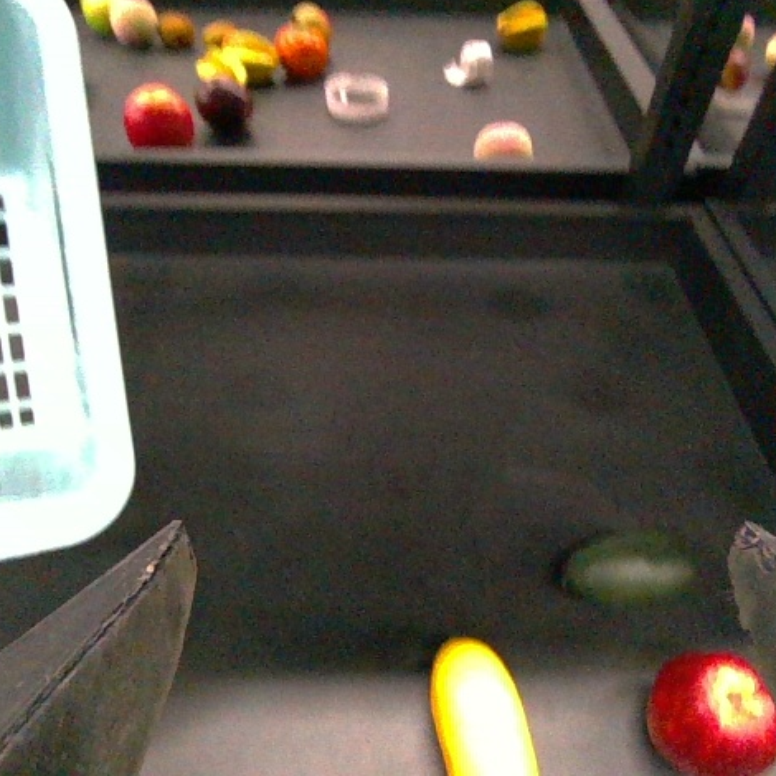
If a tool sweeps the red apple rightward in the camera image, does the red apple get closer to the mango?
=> no
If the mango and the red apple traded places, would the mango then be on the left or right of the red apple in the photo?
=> right
